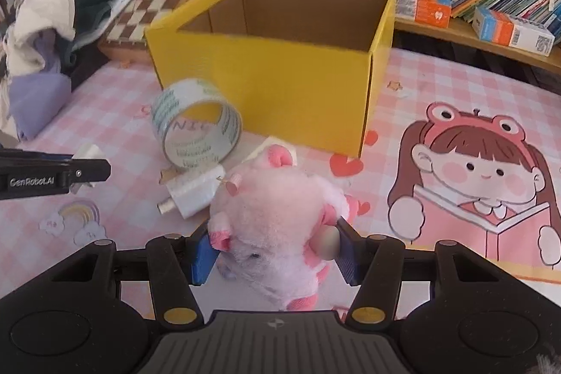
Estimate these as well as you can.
Measured across, the pink plush toy at (280,209) comes to 5.0 centimeters.
From the lens, the open yellow cardboard box at (285,76) is about 27.8 centimeters away.
Of the larger white charger at (192,191) and the pink plush toy at (280,209), the one with the larger depth is the larger white charger.
